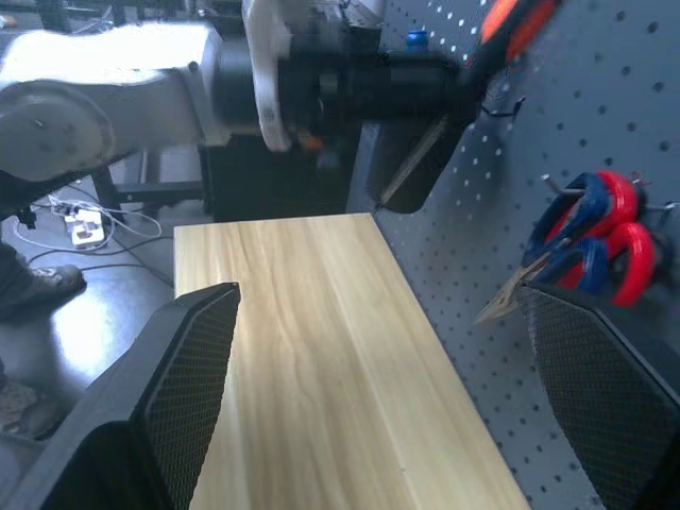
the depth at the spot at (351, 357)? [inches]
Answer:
17.8 in
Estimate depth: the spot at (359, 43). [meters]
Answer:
0.205 m
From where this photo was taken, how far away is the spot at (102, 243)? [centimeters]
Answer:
138.7 cm
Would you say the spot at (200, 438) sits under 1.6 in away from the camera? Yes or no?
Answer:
no
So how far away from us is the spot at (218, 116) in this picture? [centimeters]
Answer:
21.4 cm
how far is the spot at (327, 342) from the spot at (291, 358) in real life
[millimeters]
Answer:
46 mm
